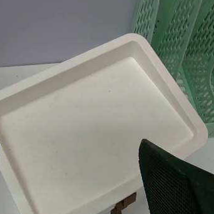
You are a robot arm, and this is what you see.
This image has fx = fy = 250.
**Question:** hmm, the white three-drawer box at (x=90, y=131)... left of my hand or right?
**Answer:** Pretty sure it's right.

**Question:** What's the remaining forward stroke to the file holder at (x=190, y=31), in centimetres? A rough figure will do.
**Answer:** Close to 35 centimetres.

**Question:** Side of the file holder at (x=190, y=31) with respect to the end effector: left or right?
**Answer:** Pretty sure it's right.

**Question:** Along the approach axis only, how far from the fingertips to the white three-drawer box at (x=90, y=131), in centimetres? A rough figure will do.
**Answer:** Roughly 12 centimetres ahead of the tips.

